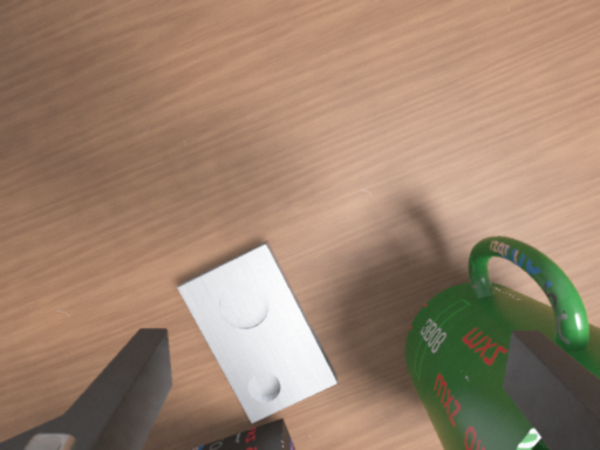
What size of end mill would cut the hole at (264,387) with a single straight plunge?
around 0.020 m
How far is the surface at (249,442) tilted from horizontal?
around 90 degrees
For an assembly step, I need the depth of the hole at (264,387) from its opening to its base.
around 0.008 m
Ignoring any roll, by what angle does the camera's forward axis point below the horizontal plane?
around 83 degrees
